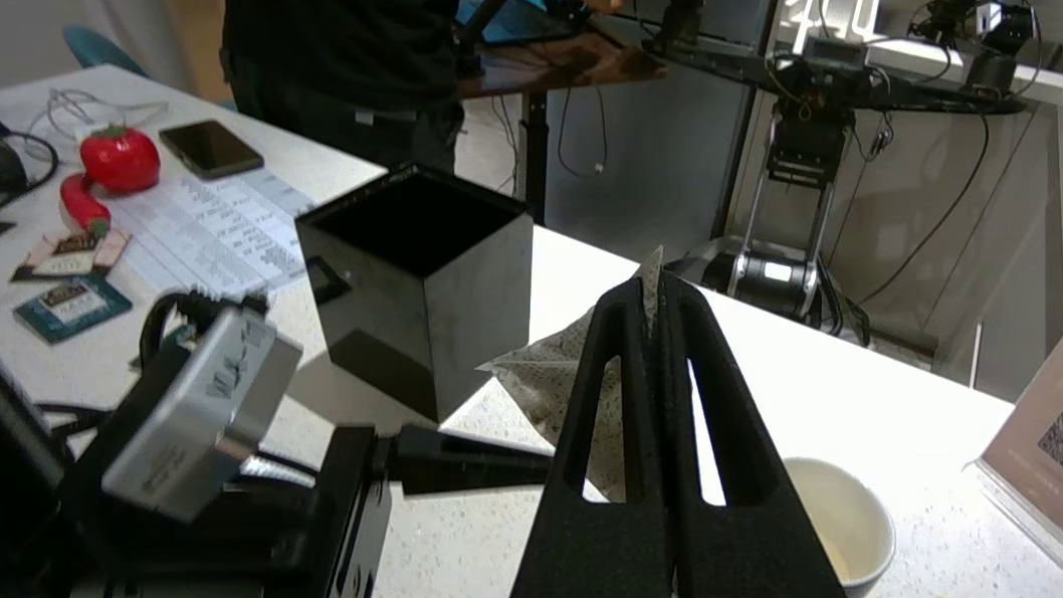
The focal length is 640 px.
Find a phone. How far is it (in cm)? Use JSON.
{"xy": [212, 148], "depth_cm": 86.6}
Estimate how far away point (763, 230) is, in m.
1.434
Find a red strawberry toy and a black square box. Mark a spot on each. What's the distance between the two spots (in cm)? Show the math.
Red strawberry toy: at (119, 157), depth ≈ 75.4 cm
Black square box: at (416, 279), depth ≈ 44.6 cm
Difference across the image ≈ 47.1 cm
Depth difference = 75.4 - 44.6 = 30.8 cm
Distance = sqrt(difference across the image^2 + depth difference^2) = sqrt(47.1^2 + 30.8^2) = 56.3 cm
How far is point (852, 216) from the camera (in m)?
1.513
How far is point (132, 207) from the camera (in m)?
0.766
